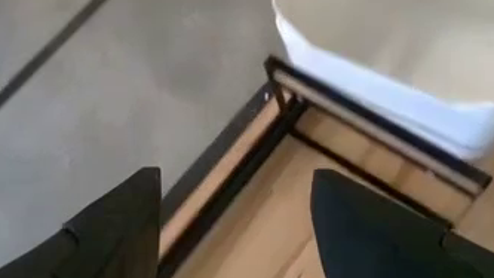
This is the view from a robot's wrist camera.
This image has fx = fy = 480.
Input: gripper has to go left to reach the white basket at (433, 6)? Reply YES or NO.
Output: NO
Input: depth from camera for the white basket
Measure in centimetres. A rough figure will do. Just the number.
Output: 44
